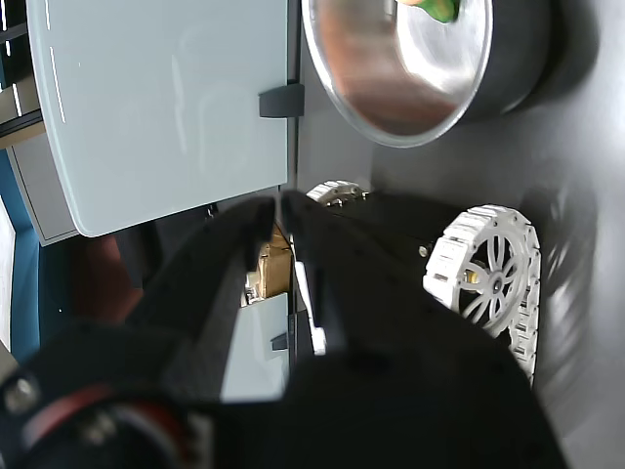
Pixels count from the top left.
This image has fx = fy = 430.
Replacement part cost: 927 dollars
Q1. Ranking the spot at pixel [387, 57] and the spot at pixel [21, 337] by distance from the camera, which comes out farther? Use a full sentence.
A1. Between the spot at pixel [387, 57] and the spot at pixel [21, 337], the more distant from the lens is the spot at pixel [21, 337].

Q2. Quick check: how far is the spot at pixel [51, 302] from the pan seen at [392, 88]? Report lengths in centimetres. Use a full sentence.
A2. In the real scene, the spot at pixel [51, 302] and the pan seen at [392, 88] are separated by 435.6 cm, point to point.

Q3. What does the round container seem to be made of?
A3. It seems to be made of shiny metal.

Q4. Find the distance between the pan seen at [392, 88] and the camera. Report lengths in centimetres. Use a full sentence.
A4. The pan seen at [392, 88] lies at roughly 35.6 cm from the camera.

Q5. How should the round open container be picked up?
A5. Grip its rim and keep it level.

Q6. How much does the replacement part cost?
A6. 927 dollars

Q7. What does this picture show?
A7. A close view of a grey surface with a round container, white ridged wheel-like parts and pale glossy panels, with dark gripper parts blurred in front.

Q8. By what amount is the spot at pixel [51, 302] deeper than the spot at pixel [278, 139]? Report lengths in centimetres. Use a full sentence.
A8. Relative to the spot at pixel [278, 139], the spot at pixel [51, 302] is further back by 303.0 cm.

